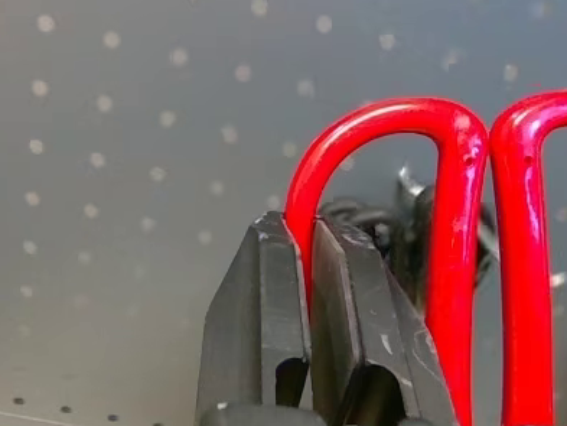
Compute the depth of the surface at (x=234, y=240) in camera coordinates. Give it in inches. 9.3 in.
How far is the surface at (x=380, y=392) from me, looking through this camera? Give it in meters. 0.077 m.
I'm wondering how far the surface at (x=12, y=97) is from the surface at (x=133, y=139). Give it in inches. 1.8 in.
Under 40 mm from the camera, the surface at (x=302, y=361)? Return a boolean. False
